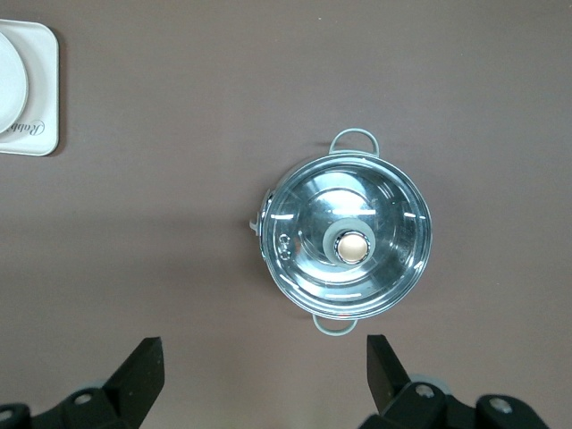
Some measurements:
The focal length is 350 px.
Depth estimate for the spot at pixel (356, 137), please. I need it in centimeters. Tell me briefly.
60.2 cm, roughly.
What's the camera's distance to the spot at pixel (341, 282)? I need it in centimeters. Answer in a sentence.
I'd say 56.2 cm.
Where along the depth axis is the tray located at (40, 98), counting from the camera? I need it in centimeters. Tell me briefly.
Around 59.4 cm.
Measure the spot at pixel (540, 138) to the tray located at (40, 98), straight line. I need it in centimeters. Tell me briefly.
~87.1 cm
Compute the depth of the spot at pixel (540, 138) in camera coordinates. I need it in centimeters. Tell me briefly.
Somewhere near 59.6 cm.
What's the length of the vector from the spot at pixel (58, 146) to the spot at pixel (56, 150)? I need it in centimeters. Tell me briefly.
Somewhere around 0.9 cm.
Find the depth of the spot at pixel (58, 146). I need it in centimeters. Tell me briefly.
About 61.0 cm.
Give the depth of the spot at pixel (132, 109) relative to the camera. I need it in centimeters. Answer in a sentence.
It's 60.0 cm away.
